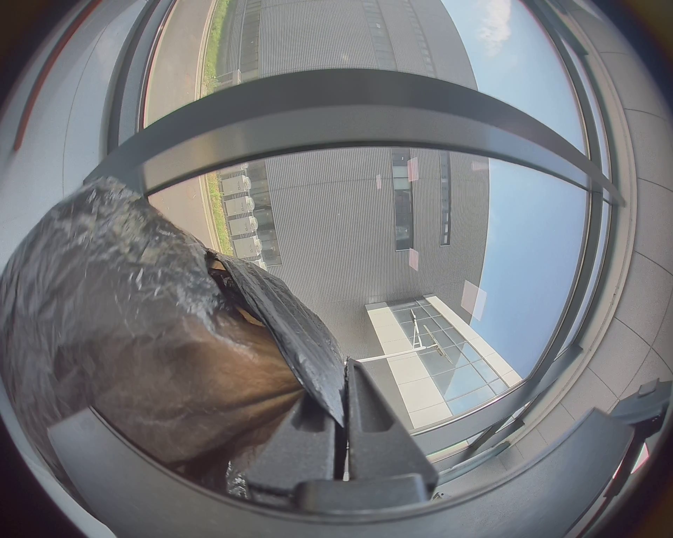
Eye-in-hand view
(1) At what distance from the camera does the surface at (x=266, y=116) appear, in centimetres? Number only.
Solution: 18.5
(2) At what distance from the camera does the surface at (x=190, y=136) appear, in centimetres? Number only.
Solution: 17.3
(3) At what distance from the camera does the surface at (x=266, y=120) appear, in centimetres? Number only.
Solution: 19.7
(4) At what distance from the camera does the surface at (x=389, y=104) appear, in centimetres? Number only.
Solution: 18.8
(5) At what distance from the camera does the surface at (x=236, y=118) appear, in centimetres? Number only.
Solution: 17.5
